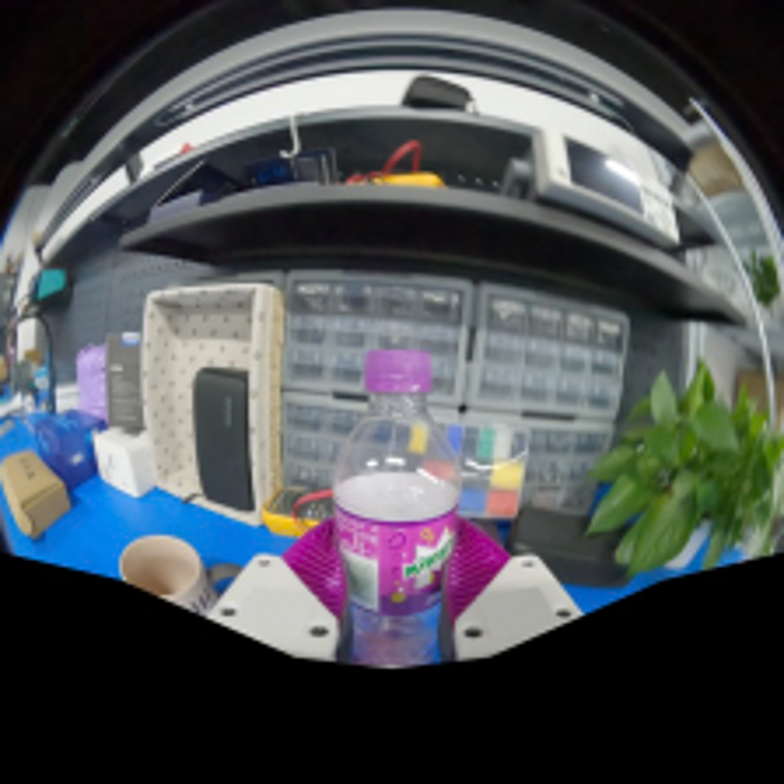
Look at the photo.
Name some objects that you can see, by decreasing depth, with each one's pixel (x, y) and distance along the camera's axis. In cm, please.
- clear plastic drawer organizer: [334, 320], 43.1 cm
- clear plastic drawer organizer: [533, 351], 41.6 cm
- yellow multimeter: [295, 509], 39.5 cm
- black rectangular device: [218, 393], 36.8 cm
- yellow multimeter: [421, 180], 31.2 cm

